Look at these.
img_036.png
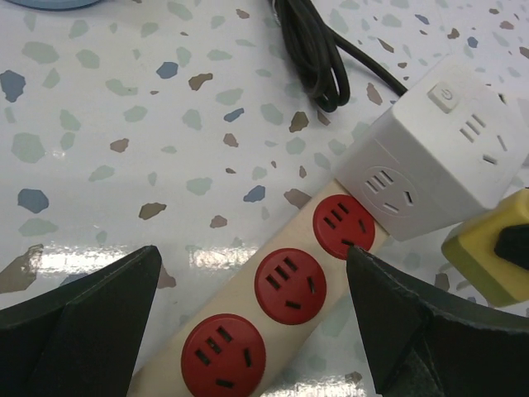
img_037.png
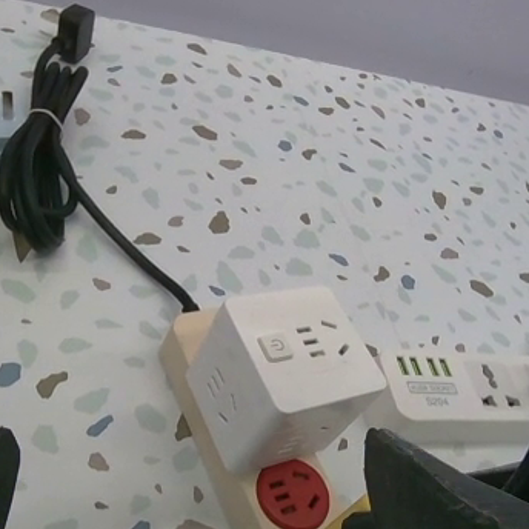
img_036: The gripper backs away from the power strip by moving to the right.
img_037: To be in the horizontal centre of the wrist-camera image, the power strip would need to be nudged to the left.
